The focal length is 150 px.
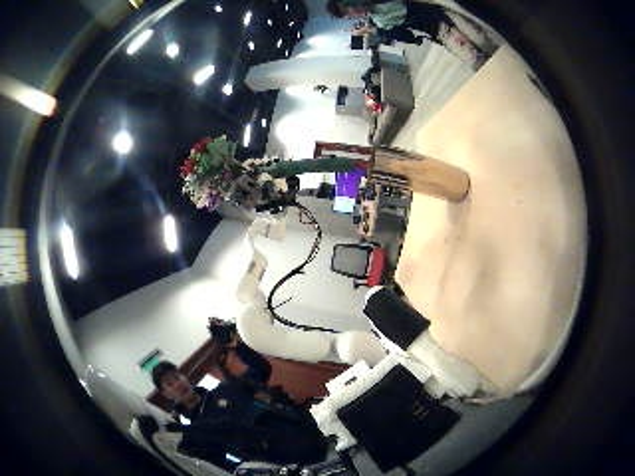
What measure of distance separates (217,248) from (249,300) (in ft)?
8.07

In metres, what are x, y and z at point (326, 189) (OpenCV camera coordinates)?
(0.281, -1.005, 3.268)

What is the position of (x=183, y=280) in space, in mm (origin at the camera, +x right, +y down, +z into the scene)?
(-2086, 741, 1859)

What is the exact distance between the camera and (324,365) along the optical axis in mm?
1240

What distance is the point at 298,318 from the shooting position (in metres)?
1.69

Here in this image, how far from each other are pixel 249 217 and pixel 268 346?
8.596ft

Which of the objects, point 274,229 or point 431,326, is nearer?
point 431,326

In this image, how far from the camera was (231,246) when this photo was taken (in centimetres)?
241.0

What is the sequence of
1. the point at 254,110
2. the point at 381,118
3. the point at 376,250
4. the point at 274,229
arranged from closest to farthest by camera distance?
the point at 274,229 → the point at 376,250 → the point at 381,118 → the point at 254,110

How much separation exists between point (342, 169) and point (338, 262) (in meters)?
1.79

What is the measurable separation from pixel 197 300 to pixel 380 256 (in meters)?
2.45

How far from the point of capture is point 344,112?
3318 millimetres

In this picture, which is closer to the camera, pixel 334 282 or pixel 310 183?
pixel 334 282

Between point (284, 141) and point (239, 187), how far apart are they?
4.39 meters

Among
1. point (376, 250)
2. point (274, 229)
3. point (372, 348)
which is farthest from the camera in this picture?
point (376, 250)

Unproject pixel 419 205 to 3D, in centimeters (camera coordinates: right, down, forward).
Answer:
(45.5, -12.5, 55.7)

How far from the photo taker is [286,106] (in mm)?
3693

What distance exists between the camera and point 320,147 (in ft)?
12.13

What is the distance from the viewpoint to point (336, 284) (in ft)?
6.71

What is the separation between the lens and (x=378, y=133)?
2.63 metres

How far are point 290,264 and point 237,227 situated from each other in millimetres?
1426

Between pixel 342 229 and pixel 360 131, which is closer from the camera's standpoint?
pixel 342 229

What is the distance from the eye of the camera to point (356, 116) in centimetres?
340.0
